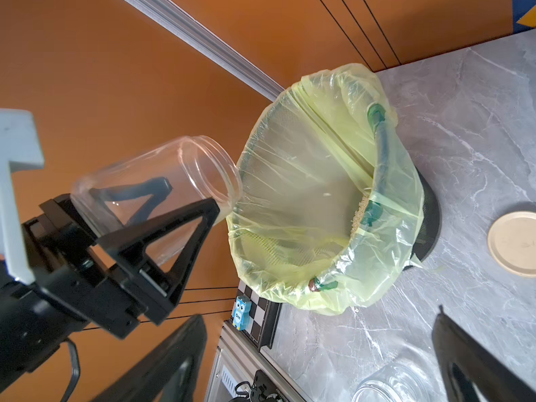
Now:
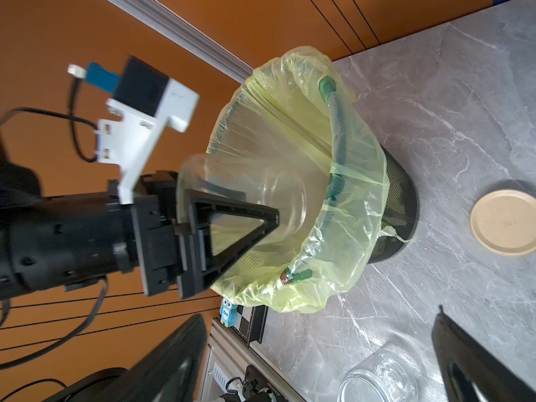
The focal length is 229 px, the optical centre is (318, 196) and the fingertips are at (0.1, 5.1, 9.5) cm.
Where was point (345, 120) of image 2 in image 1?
[389, 150]
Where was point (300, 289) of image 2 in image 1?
[323, 296]
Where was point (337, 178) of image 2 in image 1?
[376, 206]
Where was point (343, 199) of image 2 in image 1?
[377, 226]
